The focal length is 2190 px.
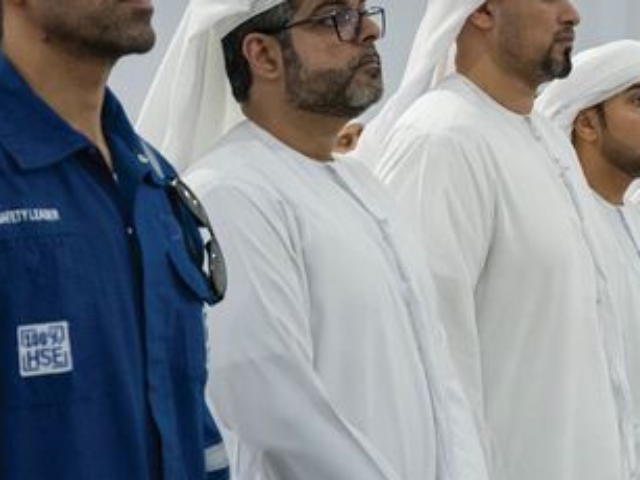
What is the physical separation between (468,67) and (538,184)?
309 millimetres

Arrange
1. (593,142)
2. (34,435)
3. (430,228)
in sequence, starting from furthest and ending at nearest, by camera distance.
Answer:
(593,142) > (430,228) > (34,435)

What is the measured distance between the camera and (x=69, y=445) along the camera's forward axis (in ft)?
7.72

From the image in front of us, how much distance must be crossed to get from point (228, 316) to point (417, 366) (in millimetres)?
364

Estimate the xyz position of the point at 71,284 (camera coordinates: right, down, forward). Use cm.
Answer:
(-27, 5, 237)

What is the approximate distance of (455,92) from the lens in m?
4.12

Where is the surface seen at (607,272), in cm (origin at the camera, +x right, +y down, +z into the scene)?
(55, 6, 419)

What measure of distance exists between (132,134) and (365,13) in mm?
993

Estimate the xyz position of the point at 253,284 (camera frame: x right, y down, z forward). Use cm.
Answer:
(-10, 6, 316)

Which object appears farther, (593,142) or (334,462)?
(593,142)

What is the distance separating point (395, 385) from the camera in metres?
3.28

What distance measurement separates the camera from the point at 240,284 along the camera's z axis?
3162 mm

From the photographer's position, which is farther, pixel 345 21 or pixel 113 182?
pixel 345 21

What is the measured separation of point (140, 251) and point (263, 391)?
0.71 metres

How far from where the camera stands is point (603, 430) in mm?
4000

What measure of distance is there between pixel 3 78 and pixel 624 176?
8.63ft

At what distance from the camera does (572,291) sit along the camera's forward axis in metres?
4.00

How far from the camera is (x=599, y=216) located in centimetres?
430

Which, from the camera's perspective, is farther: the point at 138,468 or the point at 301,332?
the point at 301,332

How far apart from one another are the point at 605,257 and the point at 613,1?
32.3ft

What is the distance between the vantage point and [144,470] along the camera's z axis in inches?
94.9

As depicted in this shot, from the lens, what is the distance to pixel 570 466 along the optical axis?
3941mm

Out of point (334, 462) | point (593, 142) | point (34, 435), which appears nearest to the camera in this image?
point (34, 435)
